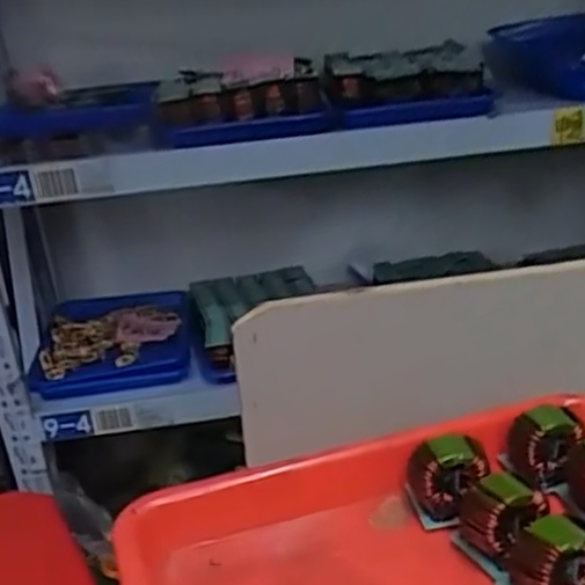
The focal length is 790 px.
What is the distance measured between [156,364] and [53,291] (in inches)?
16.59

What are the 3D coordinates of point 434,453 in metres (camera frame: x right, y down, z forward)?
(0.088, 0.099, 0.477)

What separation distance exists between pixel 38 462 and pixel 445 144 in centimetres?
79.6

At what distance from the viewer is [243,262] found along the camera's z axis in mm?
1459

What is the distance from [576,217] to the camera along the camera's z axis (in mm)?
1614

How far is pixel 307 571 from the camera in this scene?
1.489ft

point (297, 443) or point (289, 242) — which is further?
point (289, 242)

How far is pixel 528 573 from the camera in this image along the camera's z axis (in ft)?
1.30

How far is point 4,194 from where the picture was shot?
1104 mm

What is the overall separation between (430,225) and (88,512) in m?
0.79

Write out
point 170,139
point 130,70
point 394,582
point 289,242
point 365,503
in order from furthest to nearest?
1. point 130,70
2. point 289,242
3. point 170,139
4. point 365,503
5. point 394,582

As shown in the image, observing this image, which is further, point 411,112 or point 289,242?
point 289,242

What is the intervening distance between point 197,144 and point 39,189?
0.23 m

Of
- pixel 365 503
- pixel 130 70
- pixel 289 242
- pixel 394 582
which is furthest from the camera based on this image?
pixel 130 70

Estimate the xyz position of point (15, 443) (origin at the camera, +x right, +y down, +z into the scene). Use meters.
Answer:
(-0.434, 0.237, 1.240)

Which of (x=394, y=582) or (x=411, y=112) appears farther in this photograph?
(x=411, y=112)

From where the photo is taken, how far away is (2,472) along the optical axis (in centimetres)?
125.5

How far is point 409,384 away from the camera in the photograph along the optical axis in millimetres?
538

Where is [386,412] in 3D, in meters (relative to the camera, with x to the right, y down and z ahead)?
(0.066, 0.084, 0.546)

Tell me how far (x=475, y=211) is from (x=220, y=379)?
563mm

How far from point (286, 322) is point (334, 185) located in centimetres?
72.5

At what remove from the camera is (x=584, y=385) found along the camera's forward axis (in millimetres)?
559

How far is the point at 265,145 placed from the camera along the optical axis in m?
1.13
